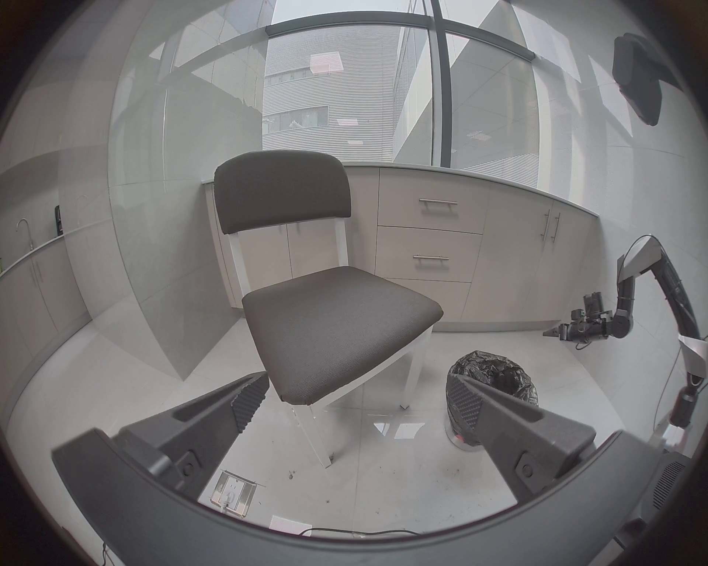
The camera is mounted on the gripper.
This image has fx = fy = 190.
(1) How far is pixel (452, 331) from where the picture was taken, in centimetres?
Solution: 99.1 cm
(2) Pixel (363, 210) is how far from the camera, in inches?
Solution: 27.6 in
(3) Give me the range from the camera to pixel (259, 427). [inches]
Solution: 20.2 in
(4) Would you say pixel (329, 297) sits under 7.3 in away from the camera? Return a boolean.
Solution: false
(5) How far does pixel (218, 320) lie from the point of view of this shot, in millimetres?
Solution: 866 mm
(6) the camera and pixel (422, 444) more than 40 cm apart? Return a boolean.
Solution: true
